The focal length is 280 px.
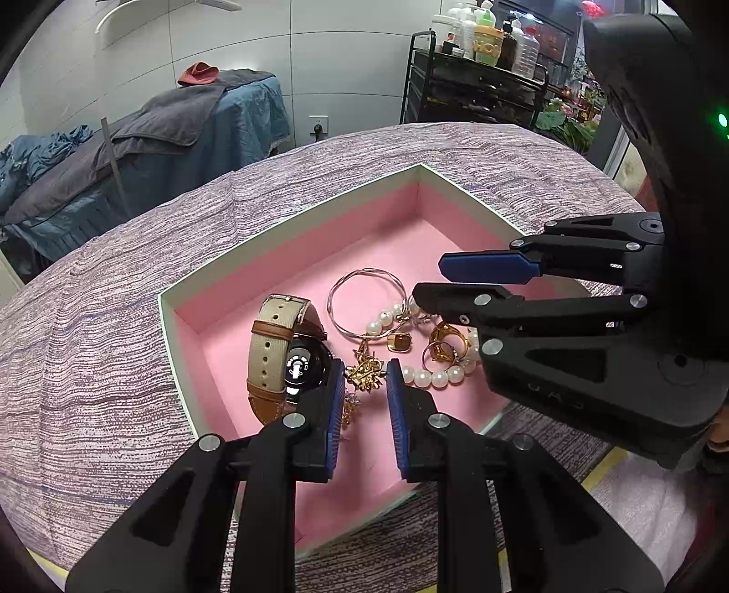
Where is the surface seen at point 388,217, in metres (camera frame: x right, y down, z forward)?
(0.019, -0.058, 0.204)

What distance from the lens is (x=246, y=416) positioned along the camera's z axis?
0.451ft

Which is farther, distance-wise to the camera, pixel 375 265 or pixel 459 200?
pixel 375 265

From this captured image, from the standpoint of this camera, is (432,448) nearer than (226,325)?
Yes

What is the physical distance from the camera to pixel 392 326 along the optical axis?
0.549 ft

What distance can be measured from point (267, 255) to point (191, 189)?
0.646 meters

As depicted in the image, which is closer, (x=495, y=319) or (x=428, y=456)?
(x=428, y=456)

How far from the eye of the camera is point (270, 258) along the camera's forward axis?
0.165 m

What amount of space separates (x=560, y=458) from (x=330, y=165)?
32.3 centimetres

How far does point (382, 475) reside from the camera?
0.397 ft

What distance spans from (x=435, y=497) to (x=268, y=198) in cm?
26.9

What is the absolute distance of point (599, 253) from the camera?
0.297 feet

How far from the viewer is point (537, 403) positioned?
0.064m

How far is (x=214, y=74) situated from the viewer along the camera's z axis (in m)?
0.498

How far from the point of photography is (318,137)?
1.132 meters

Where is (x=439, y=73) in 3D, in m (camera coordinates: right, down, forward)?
(0.197, -0.572, 0.538)

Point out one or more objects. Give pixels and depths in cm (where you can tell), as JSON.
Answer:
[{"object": "gold brooch", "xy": [365, 370], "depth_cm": 12.4}, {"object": "pearl bracelet", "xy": [433, 377]}, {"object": "thin silver bangle", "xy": [351, 292]}, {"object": "tan strap", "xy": [274, 347], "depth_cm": 10.4}, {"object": "pink-lined box", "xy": [292, 237], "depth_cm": 16.5}]

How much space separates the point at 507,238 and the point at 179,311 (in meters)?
0.206
